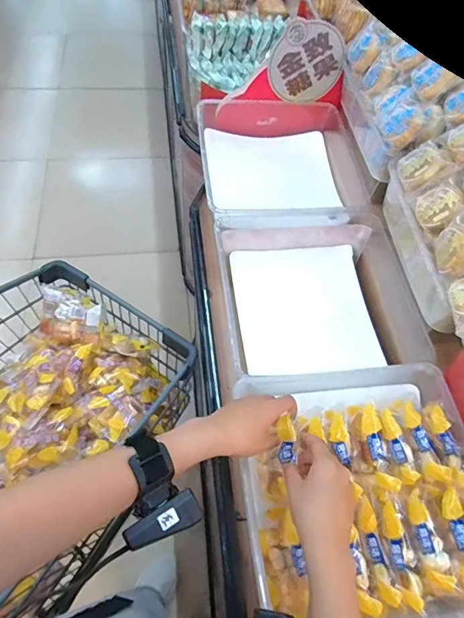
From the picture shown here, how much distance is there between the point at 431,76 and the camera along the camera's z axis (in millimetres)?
669

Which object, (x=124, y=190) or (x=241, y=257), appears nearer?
(x=241, y=257)

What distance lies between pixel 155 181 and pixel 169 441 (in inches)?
73.21

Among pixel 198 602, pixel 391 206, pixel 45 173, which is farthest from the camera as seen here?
pixel 45 173

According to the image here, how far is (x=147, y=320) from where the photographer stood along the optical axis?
0.802 meters

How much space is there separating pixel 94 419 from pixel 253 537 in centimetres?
37.8

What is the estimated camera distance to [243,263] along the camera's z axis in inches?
49.28

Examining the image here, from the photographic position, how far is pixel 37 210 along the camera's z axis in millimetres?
1919

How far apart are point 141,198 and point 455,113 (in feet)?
5.286

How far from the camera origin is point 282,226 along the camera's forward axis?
76.7 cm

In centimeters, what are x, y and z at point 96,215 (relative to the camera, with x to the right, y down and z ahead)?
(-64.0, -44.3, 197.2)

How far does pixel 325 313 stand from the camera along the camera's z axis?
129.3 cm

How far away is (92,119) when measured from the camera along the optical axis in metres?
1.991

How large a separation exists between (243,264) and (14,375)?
0.689 m

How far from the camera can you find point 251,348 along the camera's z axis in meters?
1.340

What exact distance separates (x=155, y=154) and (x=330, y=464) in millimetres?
2073

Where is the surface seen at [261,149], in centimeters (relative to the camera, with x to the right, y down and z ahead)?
(6.6, -35.2, 92.0)

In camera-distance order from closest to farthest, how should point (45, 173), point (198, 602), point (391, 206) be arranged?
1. point (391, 206)
2. point (198, 602)
3. point (45, 173)

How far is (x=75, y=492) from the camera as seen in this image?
32.9 centimetres

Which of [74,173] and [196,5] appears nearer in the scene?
[196,5]

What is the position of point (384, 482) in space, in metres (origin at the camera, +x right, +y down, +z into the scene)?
(0.183, 0.208, 0.500)

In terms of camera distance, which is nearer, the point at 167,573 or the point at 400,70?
the point at 400,70

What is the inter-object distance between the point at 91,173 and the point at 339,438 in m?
1.882
